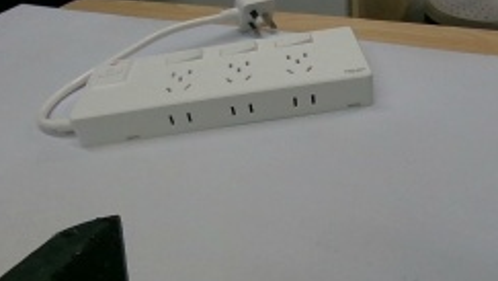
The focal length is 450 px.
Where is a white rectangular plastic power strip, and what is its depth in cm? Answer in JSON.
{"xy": [292, 74], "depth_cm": 31.2}
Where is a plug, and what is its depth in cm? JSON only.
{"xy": [255, 1], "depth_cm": 41.1}
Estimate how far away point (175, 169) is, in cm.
28.8
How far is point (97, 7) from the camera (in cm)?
62.9
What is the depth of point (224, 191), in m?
0.265
